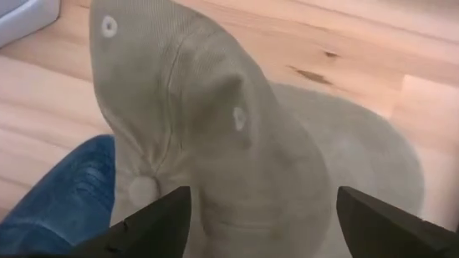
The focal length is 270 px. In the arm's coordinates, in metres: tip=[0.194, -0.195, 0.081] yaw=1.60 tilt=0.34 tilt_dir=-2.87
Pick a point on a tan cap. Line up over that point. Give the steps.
Tan cap: pixel (226, 150)
Spot straight below the gripper: (266, 172)
Error right in the image: about -0.017 m
Error up in the image: about 0.019 m
Image right, in the arm's axes = (cos(yaw), sin(yaw)) = (cos(1.60), sin(1.60)) = (-0.029, 1.000)
Image up, in the arm's axes = (-sin(yaw), cos(yaw)) = (-1.000, -0.029)
Move = error right * image right + error up * image up = -0.017 * (-0.029, 1.000) + 0.019 * (-1.000, -0.029) = (-0.019, -0.018) m
New position = tip + move = (0.194, -0.195) + (-0.019, -0.018) = (0.175, -0.213) m
Length of the move = sqrt((-0.019)^2 + (-0.018)^2) = 0.026 m
Lined up before the move (within 0.02 m)? 0.026 >= 0.02, so no
